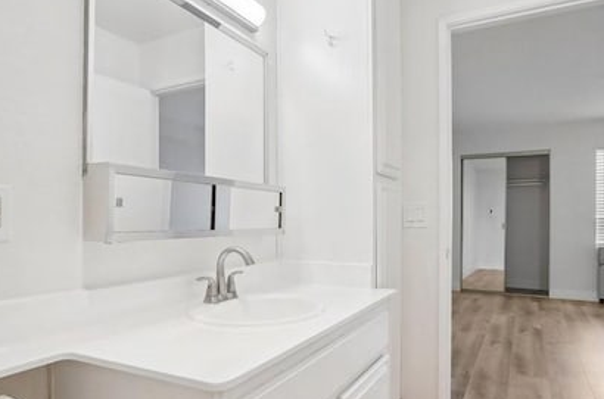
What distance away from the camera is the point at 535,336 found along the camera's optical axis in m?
3.88

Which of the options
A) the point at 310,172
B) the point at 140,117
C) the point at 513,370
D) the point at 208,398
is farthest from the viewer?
the point at 513,370

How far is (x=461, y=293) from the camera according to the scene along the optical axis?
617 centimetres

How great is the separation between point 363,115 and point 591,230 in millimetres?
5101

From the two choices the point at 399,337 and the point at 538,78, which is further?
the point at 538,78

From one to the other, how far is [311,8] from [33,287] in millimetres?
1669

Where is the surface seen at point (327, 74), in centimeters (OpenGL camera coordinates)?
(11, 56, -198)

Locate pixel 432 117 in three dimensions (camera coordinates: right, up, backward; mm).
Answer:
(644, 406, -2214)

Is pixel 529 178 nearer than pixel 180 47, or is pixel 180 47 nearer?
pixel 180 47

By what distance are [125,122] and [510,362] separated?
10.2ft

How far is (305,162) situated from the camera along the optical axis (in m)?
2.00

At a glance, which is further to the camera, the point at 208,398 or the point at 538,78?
the point at 538,78

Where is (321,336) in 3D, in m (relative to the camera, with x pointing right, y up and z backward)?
(0.05, -0.37, -1.14)

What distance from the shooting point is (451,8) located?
7.32 feet

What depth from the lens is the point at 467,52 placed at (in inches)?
141

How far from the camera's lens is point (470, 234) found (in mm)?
7797

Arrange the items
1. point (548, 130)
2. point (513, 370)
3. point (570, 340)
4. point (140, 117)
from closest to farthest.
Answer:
point (140, 117) < point (513, 370) < point (570, 340) < point (548, 130)

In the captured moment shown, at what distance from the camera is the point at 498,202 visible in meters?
7.96

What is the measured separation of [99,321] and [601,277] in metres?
6.05

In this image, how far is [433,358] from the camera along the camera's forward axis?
2.13m

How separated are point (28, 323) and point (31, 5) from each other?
763 millimetres

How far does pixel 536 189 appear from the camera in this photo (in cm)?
623

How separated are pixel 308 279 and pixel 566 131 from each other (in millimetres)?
5286
